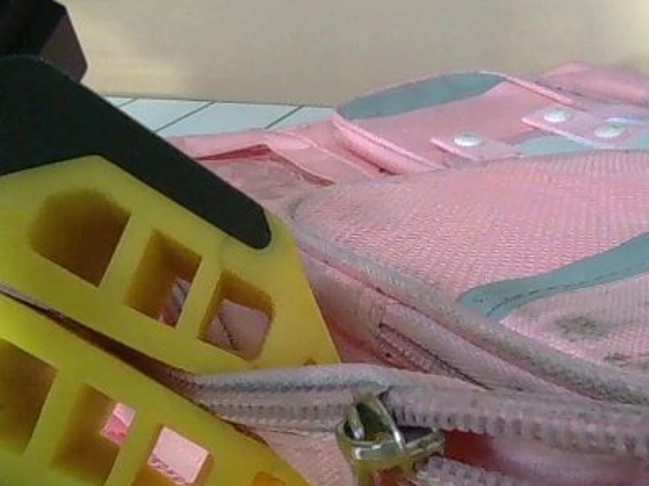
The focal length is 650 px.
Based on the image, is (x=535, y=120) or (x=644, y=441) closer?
(x=644, y=441)

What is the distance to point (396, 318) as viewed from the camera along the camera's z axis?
0.110 metres

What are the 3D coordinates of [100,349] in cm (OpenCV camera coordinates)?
(-2.8, 1.4, 8.3)

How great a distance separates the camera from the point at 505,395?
72 mm

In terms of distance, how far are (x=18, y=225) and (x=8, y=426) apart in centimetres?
2.5

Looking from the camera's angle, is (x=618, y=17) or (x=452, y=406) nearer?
(x=452, y=406)

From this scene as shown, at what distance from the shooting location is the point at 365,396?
0.076 m

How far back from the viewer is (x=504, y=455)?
0.239ft

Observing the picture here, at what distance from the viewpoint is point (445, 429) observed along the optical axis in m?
0.074

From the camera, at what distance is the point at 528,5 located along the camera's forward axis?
50.1 cm

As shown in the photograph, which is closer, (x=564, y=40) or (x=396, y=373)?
(x=396, y=373)

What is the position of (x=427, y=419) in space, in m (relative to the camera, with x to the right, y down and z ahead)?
(0.012, 0.020, 0.073)

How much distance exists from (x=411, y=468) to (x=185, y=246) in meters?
0.041

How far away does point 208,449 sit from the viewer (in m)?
0.088

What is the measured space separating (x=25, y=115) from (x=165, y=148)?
0.66 inches

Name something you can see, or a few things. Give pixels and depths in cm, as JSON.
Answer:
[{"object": "metal zipper slider", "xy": [375, 444], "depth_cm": 7.1}]

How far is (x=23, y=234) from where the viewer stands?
0.260ft

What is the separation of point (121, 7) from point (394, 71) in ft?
1.034
